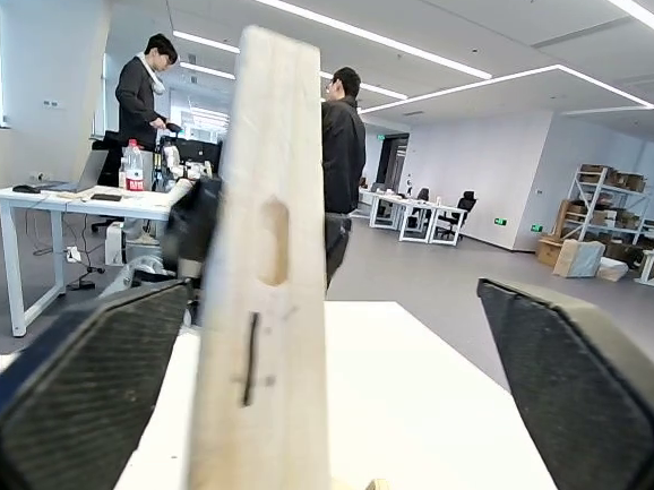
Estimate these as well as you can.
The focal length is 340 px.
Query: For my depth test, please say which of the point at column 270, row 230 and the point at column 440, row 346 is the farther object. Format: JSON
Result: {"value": "point at column 440, row 346"}
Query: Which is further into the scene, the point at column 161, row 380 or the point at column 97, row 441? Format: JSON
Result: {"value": "point at column 161, row 380"}
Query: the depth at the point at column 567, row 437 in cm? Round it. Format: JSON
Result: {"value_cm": 7}
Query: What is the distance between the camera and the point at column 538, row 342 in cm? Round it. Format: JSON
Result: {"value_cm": 7}
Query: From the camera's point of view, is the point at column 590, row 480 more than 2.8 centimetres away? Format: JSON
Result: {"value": true}
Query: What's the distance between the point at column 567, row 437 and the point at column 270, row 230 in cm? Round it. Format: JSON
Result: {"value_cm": 11}
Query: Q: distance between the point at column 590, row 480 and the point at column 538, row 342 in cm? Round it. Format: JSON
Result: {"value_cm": 3}
